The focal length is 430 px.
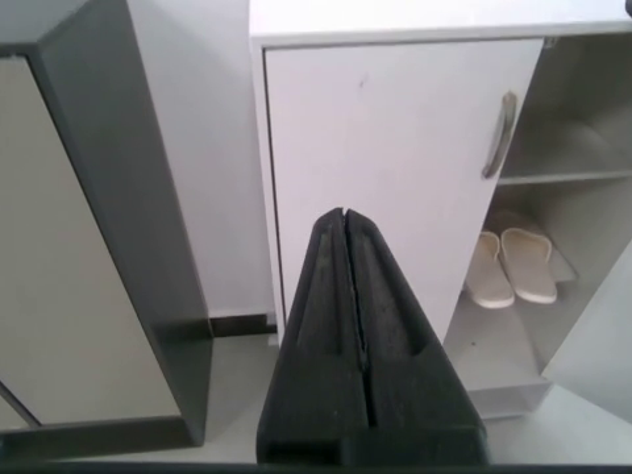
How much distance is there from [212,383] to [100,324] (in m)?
0.428

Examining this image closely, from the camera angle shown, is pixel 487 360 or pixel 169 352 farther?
pixel 487 360

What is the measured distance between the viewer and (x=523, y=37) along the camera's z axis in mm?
362

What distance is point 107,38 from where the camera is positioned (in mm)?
465

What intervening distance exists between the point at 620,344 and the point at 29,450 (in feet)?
3.300

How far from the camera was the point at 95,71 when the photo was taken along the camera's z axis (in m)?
0.432

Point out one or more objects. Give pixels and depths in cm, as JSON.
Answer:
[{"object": "white cabinet", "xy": [390, 145], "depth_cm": 41.7}]

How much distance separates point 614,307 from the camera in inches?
24.66

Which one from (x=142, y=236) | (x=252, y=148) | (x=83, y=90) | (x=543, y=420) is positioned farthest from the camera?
(x=543, y=420)

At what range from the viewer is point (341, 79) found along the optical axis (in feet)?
1.206

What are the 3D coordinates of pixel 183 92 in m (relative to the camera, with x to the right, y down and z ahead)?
(-0.192, -0.208, 0.629)

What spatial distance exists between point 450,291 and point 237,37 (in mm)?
442

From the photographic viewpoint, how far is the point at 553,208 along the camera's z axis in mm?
739

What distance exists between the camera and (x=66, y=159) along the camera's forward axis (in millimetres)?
388

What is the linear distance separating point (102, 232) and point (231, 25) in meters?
0.321

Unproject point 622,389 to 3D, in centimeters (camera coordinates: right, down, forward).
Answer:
(48.7, 24.3, 70.3)

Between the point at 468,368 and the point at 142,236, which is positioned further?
the point at 468,368

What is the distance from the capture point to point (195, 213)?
0.772 metres
